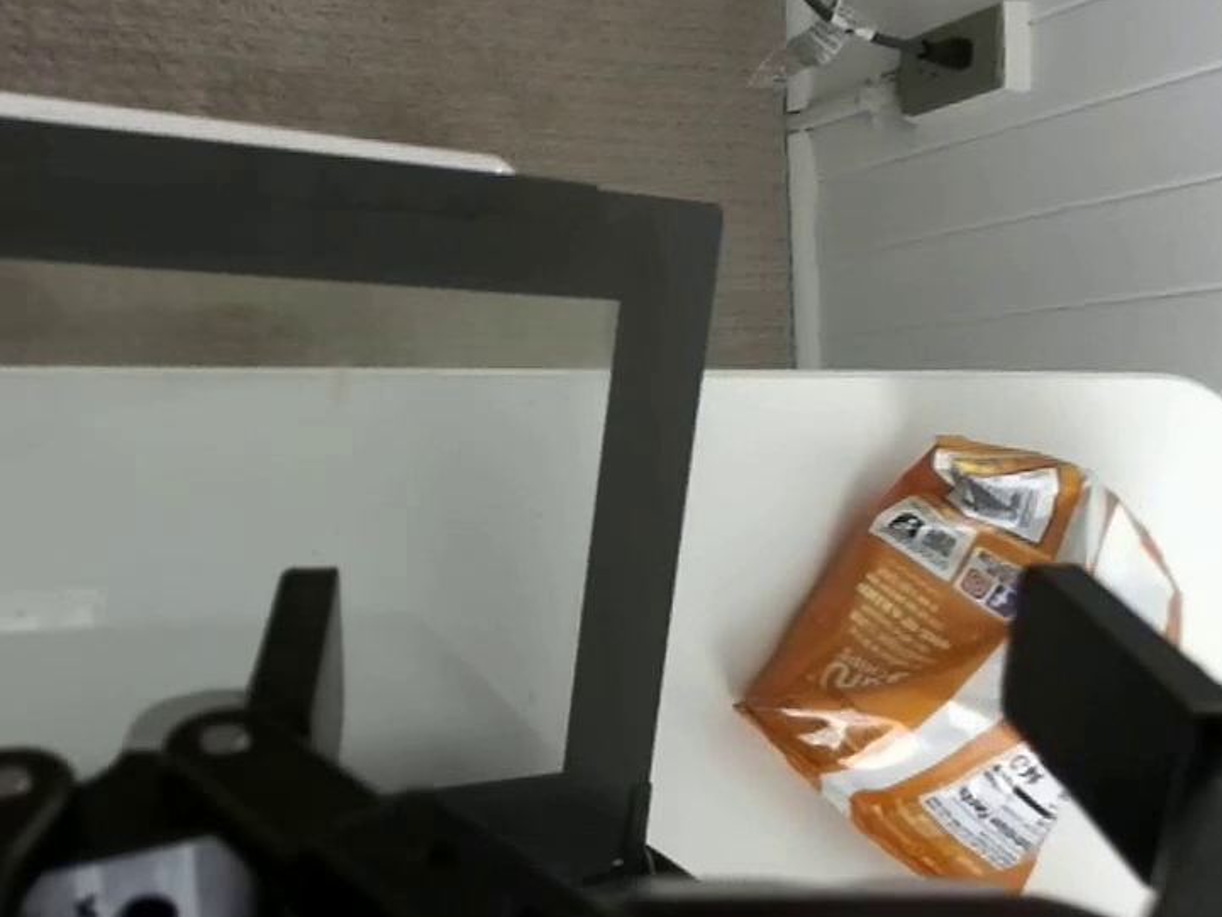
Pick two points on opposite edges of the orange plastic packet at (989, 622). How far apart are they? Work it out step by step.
Real size ~ 12.8 cm
Opposite edges: (859, 827), (1085, 473)
Size in pixels = sqrt((1085 - 859)**2 + (827 - 473)**2) = 420 px
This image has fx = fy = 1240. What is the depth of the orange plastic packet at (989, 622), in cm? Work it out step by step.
Depth = focal length * real size / size in pixels = 1240 * 12.8 / 420 = 37.8 cm
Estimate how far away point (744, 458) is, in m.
0.386
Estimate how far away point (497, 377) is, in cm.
31.4
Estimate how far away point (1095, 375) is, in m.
0.459
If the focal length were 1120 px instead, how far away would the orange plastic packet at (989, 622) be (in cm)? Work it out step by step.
Depth = focal length * real size / size in pixels = 1120 * 12.8 / 420 = 34.1 cm
